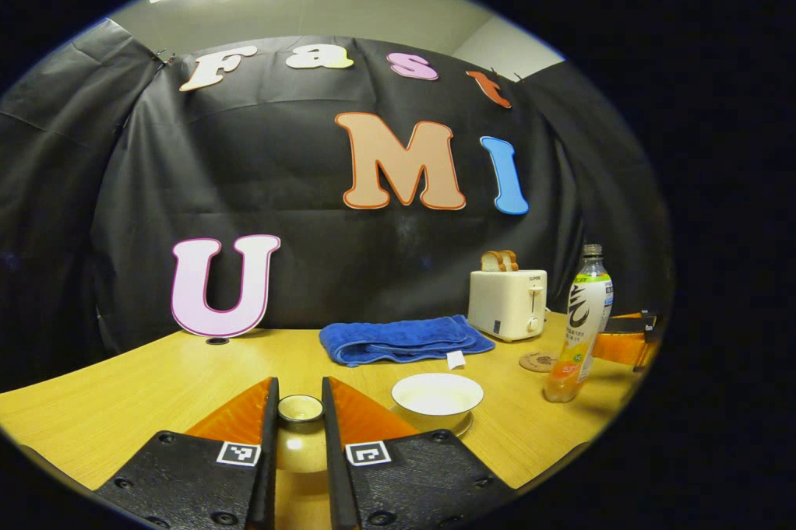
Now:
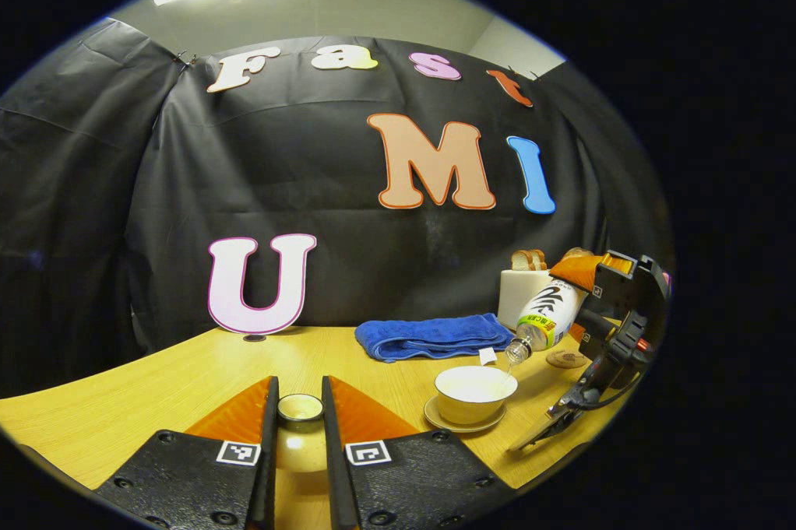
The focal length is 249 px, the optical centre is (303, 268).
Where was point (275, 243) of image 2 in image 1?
[238, 244]
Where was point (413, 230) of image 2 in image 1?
[379, 231]
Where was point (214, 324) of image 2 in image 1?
[177, 326]
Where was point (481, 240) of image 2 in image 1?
[451, 240]
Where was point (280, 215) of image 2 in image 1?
[244, 215]
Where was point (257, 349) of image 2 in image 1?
[220, 352]
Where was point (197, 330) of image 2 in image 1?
[161, 332]
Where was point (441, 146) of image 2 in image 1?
[410, 146]
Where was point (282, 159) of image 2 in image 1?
[247, 158]
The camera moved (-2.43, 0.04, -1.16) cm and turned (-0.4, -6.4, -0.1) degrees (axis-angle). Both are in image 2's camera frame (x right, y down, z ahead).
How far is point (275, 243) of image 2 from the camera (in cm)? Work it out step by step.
Match in image 1: (238, 244)
Lens distortion: small
With the camera's turn undone = (238, 244) rotated by (0.4, 6.4, 0.1) degrees = (267, 243)
Disparity in x = 267 - 275 = -8 px, too small to triangulate
Depth ≈ 68.7 cm
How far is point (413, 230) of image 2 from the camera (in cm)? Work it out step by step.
Match in image 1: (379, 231)
Lens distortion: too large to triangulate
Depth ≈ 60.1 cm
